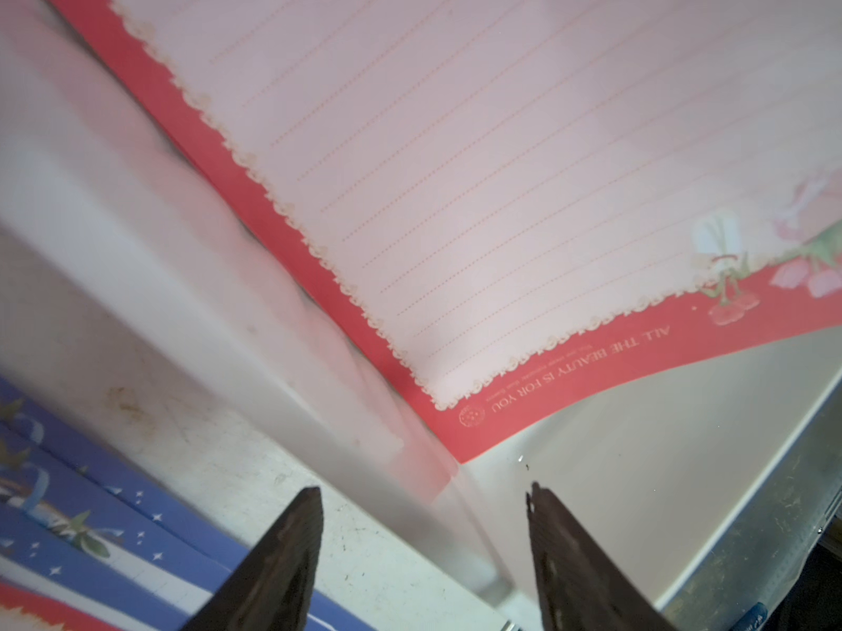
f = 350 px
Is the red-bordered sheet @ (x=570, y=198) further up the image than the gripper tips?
yes

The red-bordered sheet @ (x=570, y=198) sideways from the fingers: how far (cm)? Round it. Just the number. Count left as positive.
-5

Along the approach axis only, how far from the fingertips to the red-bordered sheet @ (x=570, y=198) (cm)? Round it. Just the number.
6

